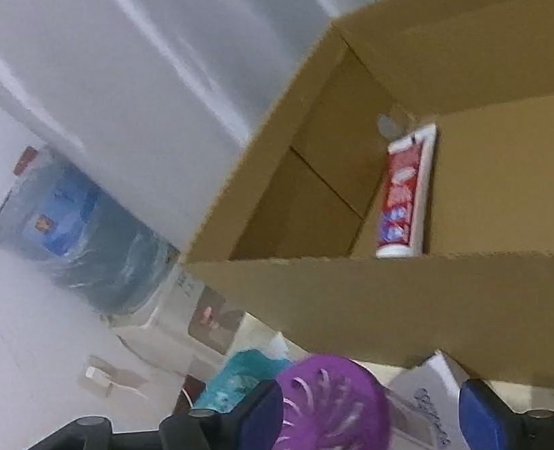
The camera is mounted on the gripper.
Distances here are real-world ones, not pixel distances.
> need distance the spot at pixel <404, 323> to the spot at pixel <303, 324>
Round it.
8 cm.
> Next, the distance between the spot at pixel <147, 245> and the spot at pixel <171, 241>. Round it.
10 cm.
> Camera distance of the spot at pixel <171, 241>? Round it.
98 cm.
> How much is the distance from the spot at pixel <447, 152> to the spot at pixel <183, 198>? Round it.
54 cm.
